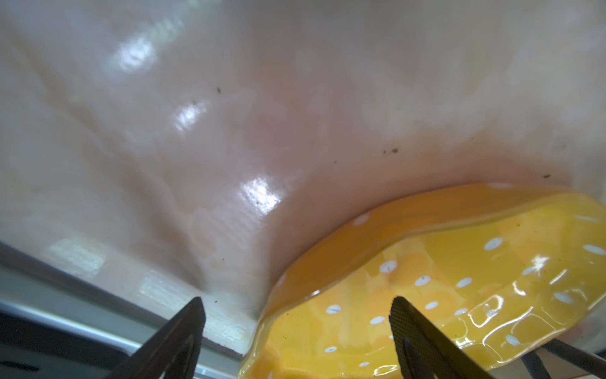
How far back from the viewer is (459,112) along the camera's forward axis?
6.8cm

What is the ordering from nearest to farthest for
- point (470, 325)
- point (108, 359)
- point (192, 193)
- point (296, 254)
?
point (192, 193)
point (296, 254)
point (108, 359)
point (470, 325)

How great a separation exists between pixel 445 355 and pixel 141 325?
13.1cm

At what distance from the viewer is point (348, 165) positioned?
0.241 ft

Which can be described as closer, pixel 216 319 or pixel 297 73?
pixel 297 73

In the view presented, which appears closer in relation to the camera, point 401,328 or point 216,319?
point 401,328

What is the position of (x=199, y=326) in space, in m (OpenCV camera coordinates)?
(-0.041, 0.055, 0.088)

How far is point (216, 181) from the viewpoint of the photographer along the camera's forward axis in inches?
2.76

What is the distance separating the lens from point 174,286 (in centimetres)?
9.6

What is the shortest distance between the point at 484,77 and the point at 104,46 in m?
0.101

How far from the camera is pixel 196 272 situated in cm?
9.3

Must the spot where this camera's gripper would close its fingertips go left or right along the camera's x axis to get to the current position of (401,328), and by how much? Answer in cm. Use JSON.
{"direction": "right", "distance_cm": 4.2}

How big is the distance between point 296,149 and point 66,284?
108mm

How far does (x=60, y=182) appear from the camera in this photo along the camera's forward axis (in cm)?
6.3

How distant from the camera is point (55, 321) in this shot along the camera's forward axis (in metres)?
0.088

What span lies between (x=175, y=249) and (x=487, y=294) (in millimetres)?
164

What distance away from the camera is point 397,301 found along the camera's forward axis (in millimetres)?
90

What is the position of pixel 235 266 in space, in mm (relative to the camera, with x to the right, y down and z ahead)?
(-28, 34, 94)

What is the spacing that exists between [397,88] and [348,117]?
1.6 centimetres

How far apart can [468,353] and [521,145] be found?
156mm

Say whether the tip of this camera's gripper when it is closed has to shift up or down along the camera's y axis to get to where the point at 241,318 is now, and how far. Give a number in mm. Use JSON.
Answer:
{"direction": "down", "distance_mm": 18}

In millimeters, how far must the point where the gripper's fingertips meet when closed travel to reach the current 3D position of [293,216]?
41

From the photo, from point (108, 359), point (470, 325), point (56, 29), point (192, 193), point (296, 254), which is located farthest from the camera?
point (470, 325)

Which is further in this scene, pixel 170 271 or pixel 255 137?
pixel 170 271

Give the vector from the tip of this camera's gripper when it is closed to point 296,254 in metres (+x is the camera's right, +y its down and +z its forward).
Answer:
(0.000, -0.022, 0.001)

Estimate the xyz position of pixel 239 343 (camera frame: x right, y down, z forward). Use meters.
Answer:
(-0.037, 0.092, 0.133)

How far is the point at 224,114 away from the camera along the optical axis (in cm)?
5.9
